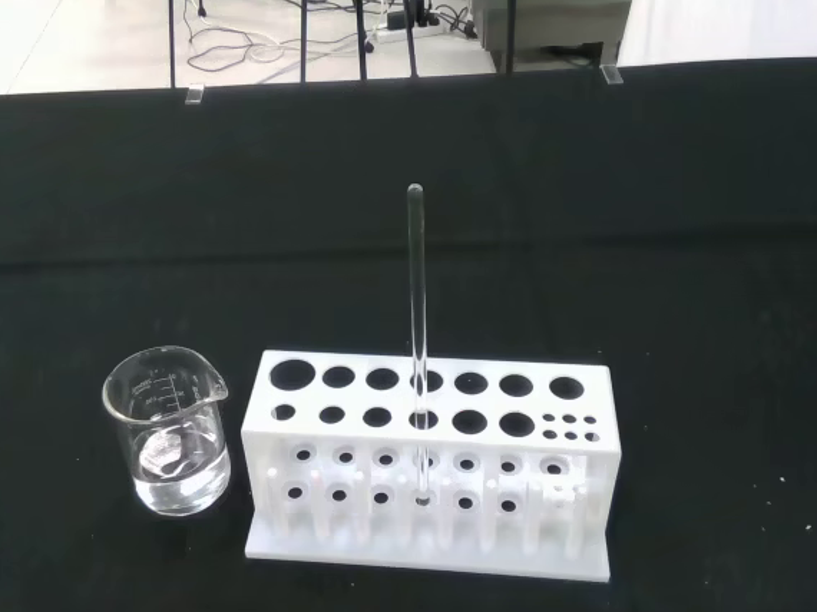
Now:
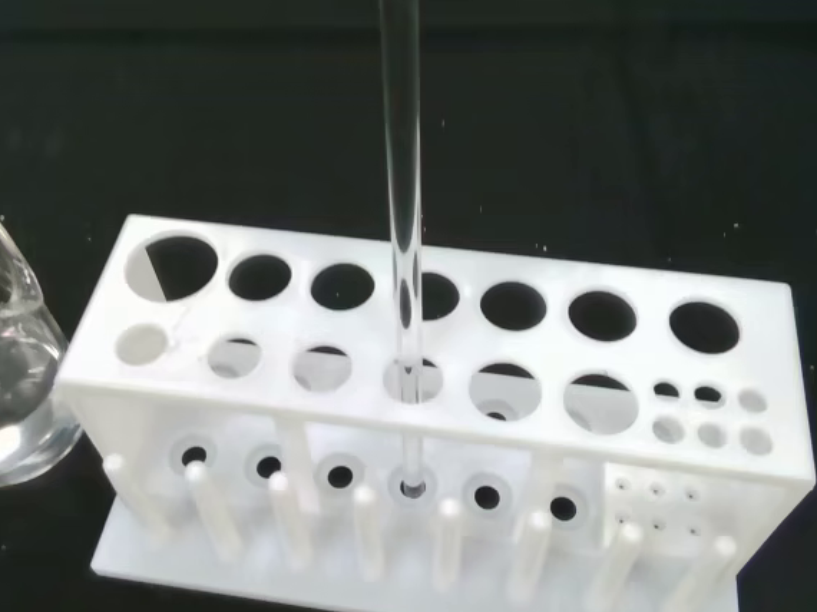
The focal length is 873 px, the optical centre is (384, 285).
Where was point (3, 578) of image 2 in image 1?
[193, 562]
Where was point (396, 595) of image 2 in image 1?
[419, 554]
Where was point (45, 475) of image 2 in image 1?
[208, 508]
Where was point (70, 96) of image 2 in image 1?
[189, 297]
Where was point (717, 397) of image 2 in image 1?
[573, 419]
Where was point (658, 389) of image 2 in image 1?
[545, 417]
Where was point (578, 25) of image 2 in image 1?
[500, 240]
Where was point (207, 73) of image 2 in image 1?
[273, 279]
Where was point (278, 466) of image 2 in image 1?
[344, 495]
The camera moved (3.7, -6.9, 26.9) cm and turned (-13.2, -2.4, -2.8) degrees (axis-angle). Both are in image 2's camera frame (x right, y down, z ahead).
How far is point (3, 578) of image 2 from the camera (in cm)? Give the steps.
In image 1: (193, 562)
Lens distortion: small
Corrected for the turn = (193, 562) rotated by (13.2, 2.4, 2.8) degrees = (231, 343)
Parallax in y = 343 - 578 = -235 px
Pixels from centre = 343 - 285 = 58 px
Depth = (focal length * move down - pixels from centre * move ahead) / parallax = (873 * (-6.9) - 58 * 26.9) / (-235) = (-6023.7 - 1560.2) / (-235) = -7583.9 / (-235) = 32.3 cm
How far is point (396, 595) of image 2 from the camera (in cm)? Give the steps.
In image 1: (419, 554)
Lens distortion: small
Corrected for the turn = (419, 554) rotated by (13.2, 2.4, 2.8) degrees = (446, 347)
Parallax in y = 347 - 595 = -248 px
Pixels from centre = 347 - 285 = 62 px
Depth = (focal length * move down - pixels from centre * move ahead) / parallax = (873 * (-6.9) - 62 * 26.9) / (-248) = (-6023.7 - 1667.8) / (-248) = -7691.5 / (-248) = 31.0 cm
